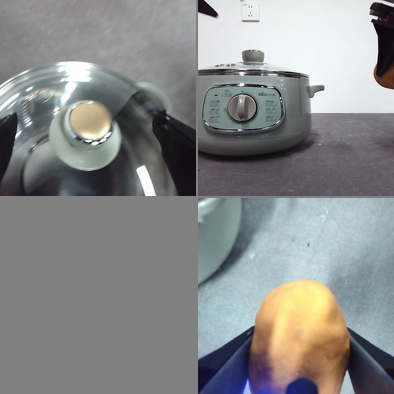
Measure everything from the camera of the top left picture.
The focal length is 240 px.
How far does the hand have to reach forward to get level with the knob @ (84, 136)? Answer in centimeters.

That'd be 6.0 cm.

